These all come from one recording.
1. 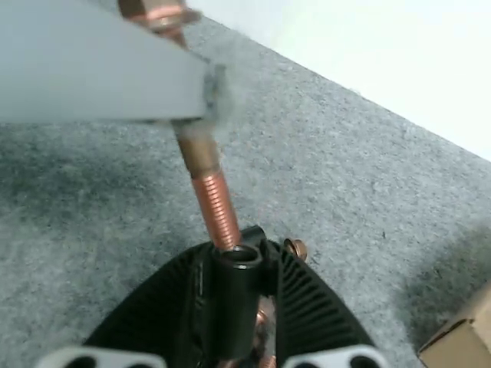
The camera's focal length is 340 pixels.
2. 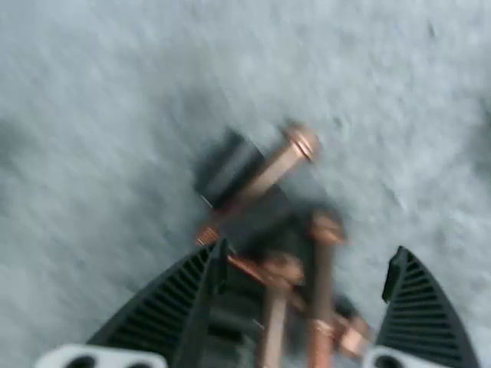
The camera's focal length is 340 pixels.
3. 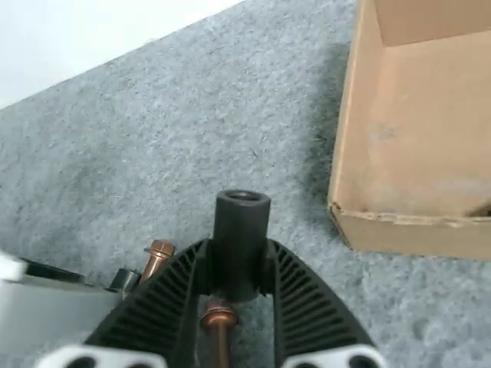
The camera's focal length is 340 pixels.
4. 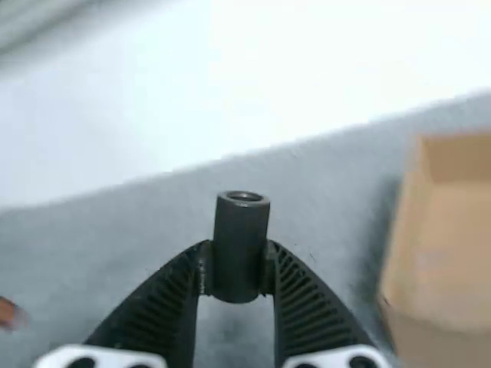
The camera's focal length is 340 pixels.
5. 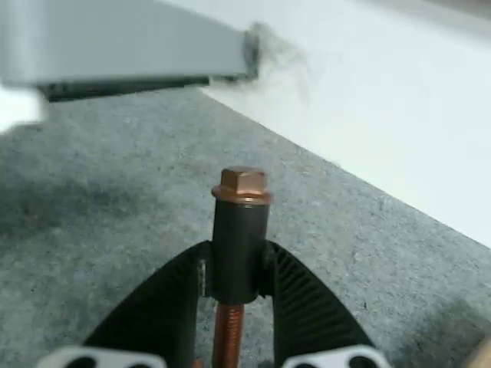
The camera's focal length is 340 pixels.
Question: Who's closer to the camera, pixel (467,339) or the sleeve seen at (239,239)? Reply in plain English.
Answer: Of the sleeve seen at (239,239) and pixel (467,339), the one nearer the lens is the sleeve seen at (239,239).

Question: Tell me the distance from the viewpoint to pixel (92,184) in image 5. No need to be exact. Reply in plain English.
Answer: The estimated depth of pixel (92,184) in image 5 from the camera is 13 in.

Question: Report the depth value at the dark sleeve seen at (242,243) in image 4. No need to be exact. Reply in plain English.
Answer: The estimated depth of the dark sleeve seen at (242,243) in image 4 from the camera is 4 in.

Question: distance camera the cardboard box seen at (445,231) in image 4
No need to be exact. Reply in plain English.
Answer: Seen from the camera, the cardboard box seen at (445,231) in image 4 lies at a depth of 10 in.

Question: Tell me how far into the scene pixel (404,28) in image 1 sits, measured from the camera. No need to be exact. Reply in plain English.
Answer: Judging by eye, pixel (404,28) in image 1 is 16 in from the camera.

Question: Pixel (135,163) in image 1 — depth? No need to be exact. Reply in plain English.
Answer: From where the picture was taken, pixel (135,163) in image 1 is about 11 in away.

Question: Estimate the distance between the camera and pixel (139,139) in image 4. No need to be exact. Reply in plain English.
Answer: Pixel (139,139) in image 4 appears at a camera distance of 20 in.

